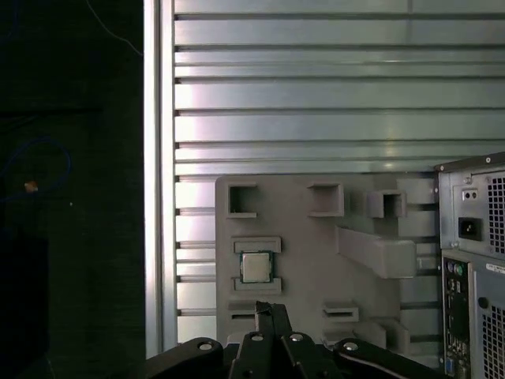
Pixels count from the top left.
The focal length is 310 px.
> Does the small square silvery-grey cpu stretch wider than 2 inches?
No
